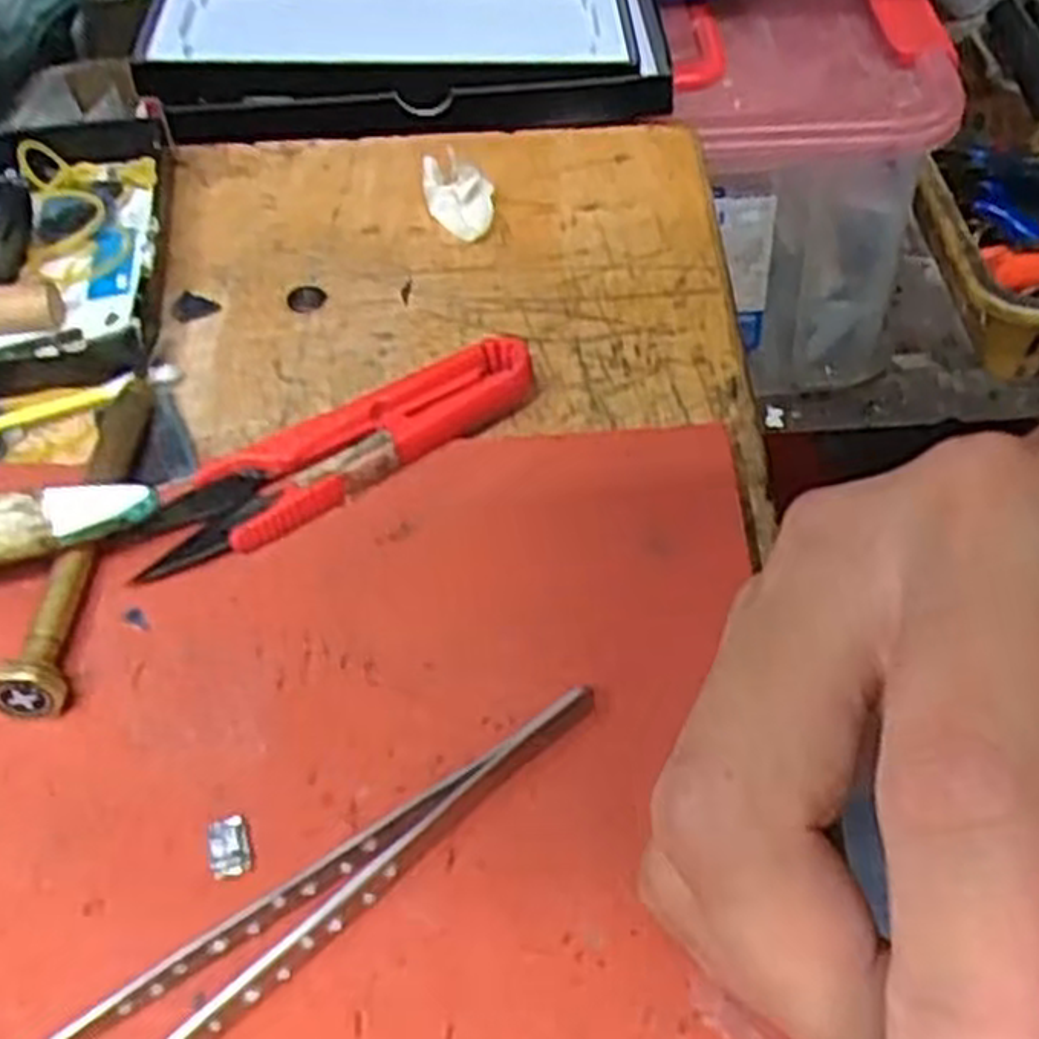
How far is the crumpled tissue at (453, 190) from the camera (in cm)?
33.8
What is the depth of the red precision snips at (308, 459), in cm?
26.4
